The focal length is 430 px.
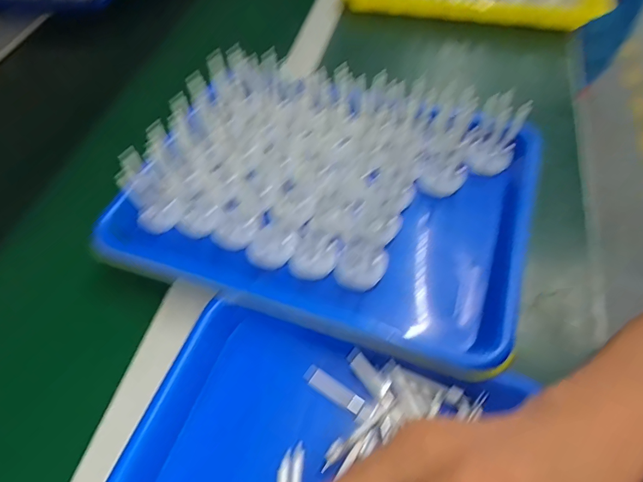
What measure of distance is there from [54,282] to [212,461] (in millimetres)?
542

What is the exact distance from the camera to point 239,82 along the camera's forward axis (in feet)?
1.35

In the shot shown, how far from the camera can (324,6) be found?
625 mm

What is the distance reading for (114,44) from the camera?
0.66 metres

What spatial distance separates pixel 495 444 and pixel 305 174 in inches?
10.59

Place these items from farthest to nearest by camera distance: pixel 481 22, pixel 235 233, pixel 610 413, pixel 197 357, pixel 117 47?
pixel 117 47 > pixel 481 22 > pixel 235 233 > pixel 197 357 > pixel 610 413

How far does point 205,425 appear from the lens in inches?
11.58

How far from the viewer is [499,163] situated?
0.40m

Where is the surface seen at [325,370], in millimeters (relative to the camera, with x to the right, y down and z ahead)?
(3, 92, 308)

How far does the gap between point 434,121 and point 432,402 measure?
0.760 feet

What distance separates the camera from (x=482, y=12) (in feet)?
1.86

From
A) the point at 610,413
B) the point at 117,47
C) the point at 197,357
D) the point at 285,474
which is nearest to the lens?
the point at 610,413

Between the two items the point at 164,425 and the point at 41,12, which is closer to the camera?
the point at 164,425

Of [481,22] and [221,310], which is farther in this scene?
[481,22]

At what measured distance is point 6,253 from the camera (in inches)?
25.64

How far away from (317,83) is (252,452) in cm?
31.4

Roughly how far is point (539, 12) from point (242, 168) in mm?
428

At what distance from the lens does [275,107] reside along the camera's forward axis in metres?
0.40

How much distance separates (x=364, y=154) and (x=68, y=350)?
58.5 centimetres

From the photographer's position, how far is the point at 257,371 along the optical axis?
30.9 cm

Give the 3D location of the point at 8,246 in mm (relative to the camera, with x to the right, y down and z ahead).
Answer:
(-478, 8, 655)

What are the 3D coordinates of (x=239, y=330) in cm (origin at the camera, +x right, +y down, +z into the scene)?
(-5.9, 6.4, 30.9)

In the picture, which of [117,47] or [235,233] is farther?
[117,47]
